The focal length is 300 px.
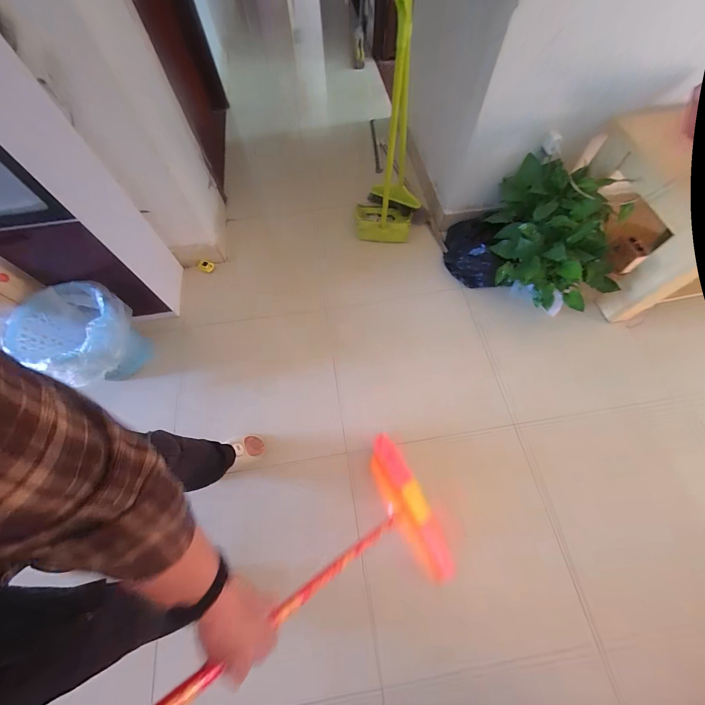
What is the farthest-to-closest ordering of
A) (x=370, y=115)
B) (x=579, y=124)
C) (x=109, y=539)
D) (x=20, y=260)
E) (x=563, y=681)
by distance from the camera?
(x=370, y=115)
(x=579, y=124)
(x=20, y=260)
(x=563, y=681)
(x=109, y=539)

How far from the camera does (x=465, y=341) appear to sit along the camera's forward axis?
4.022ft

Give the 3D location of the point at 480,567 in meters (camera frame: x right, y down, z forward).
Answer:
(0.409, 0.687, 0.955)

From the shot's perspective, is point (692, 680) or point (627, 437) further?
point (627, 437)

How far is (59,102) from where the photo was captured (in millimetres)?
806

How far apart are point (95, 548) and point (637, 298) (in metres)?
1.546

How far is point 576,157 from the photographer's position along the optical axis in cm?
126.5

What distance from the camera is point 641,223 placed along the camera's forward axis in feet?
3.789

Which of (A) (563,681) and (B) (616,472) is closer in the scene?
(A) (563,681)

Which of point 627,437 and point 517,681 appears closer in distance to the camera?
point 517,681

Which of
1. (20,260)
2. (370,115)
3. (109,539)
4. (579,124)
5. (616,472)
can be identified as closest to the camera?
(109,539)

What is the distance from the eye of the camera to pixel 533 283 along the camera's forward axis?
1.098 metres

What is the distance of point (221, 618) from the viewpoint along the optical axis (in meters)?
0.351

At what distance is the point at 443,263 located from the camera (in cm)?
127.0

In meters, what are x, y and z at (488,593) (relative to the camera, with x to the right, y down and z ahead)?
(0.415, 0.738, 0.914)

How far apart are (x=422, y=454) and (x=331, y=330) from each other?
610 mm

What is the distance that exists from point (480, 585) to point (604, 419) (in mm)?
708

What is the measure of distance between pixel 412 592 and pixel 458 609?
0.451 feet

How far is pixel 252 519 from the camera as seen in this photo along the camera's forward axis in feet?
3.143

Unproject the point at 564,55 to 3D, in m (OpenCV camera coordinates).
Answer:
(0.680, -0.952, 0.959)

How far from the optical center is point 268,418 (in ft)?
3.827

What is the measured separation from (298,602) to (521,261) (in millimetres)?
1188

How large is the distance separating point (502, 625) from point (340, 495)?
0.581 metres
